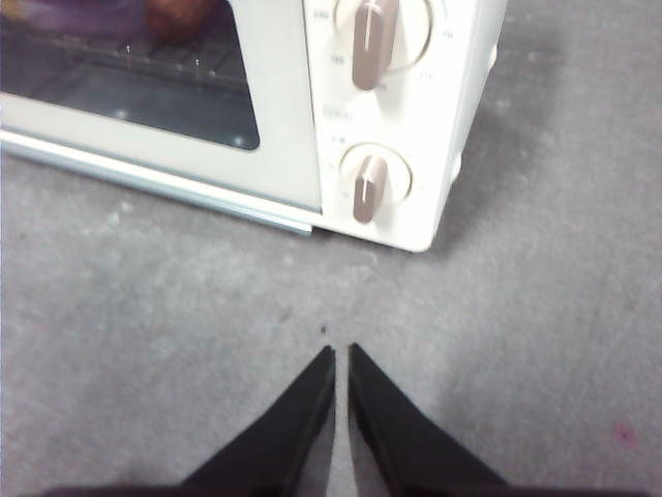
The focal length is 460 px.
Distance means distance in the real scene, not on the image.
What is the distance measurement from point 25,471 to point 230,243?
0.16 metres

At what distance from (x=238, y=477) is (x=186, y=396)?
0.19 metres

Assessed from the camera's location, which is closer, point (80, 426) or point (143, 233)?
point (80, 426)

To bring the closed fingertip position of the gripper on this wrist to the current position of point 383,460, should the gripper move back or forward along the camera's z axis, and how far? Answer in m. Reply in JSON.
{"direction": "back", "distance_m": 0.052}

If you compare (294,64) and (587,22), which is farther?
(587,22)

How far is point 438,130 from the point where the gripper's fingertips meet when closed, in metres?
0.12

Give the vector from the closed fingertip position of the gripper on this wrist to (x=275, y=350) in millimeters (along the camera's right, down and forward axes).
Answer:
(-36, 28, 135)

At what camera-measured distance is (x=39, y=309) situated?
0.28 m

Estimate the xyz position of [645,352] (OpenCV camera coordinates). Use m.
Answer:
(0.165, 0.057, 0.251)

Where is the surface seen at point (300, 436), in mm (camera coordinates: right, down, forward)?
(-6, 31, 77)

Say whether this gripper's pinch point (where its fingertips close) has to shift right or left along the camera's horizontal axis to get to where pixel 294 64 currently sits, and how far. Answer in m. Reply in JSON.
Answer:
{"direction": "left", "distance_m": 0.020}

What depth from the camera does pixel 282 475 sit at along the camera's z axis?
67 mm

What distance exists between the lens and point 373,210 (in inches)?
8.88

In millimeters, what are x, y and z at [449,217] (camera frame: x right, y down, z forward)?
(75, -20, 316)

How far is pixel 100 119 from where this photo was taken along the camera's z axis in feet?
0.94

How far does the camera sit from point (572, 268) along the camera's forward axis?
0.29 meters

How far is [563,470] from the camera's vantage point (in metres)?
0.22

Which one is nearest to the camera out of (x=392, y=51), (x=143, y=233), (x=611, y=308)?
(x=392, y=51)

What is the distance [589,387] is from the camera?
241mm

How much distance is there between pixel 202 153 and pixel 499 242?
19.3cm

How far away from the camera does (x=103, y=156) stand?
31.2cm

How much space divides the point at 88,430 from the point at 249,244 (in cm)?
13.5

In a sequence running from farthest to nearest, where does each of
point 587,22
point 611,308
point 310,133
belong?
point 587,22
point 611,308
point 310,133

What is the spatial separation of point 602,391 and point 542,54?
331 mm

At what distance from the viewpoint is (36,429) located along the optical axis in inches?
9.24

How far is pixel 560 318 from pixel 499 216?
0.08 metres

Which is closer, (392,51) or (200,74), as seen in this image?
(392,51)
